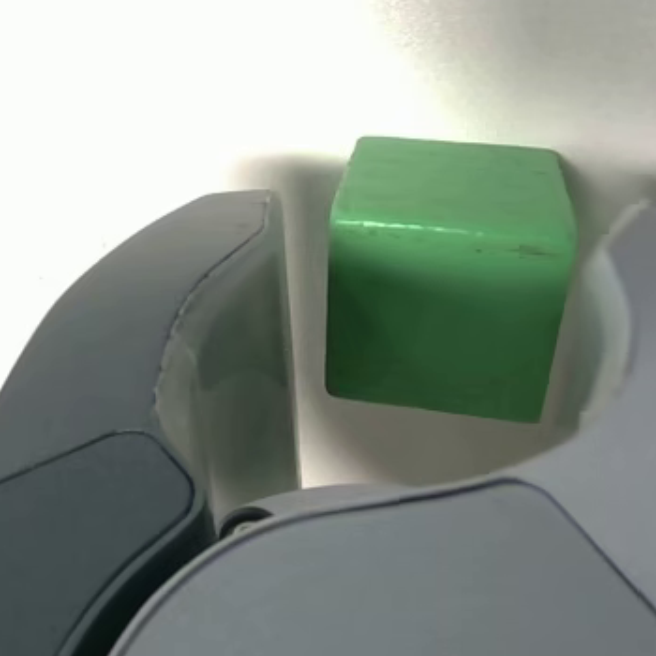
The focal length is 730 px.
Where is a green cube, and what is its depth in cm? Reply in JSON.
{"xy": [452, 235], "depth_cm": 11.7}
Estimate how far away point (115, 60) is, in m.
0.161
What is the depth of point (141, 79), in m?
0.161
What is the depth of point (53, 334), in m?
0.090
